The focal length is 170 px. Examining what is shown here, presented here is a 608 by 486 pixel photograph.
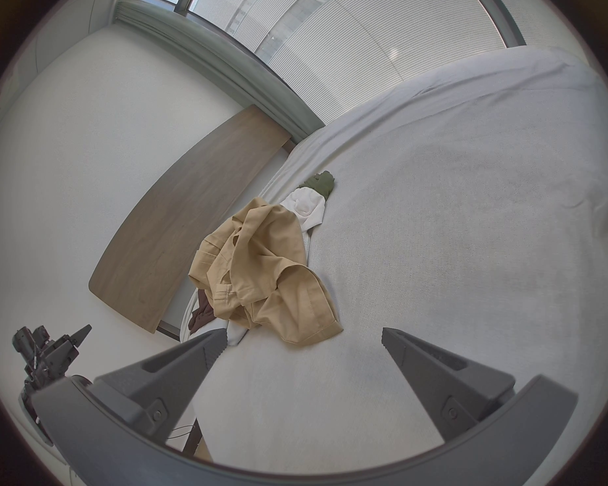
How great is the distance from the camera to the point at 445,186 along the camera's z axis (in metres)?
0.165

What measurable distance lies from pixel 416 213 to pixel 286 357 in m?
0.240

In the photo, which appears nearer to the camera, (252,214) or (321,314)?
(321,314)

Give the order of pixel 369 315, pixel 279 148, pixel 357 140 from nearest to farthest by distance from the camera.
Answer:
pixel 369 315 < pixel 357 140 < pixel 279 148

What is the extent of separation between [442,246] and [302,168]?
0.610 meters

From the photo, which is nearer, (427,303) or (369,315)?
(427,303)

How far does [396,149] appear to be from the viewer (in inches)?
11.07

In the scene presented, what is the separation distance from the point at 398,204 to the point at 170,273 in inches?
35.01

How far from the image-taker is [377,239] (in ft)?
0.671

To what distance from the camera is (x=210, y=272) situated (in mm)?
305

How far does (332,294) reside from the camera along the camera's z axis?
0.206 m

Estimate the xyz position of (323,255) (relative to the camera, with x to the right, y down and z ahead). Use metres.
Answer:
(0.030, 0.019, 0.263)

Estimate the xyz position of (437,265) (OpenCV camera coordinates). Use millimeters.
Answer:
(124, 20, 133)

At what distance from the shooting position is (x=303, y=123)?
3.433ft

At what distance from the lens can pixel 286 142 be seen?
1.159m

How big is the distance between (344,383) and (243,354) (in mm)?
196

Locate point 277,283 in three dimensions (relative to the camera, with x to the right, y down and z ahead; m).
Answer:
(-0.039, 0.059, 0.244)

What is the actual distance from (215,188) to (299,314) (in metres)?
0.874

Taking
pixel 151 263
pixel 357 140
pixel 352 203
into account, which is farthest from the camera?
pixel 151 263

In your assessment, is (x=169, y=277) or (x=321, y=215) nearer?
(x=321, y=215)

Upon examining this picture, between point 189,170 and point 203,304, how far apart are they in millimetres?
728

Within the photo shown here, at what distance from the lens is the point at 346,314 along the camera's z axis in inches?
6.89

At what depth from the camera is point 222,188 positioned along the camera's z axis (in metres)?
0.852
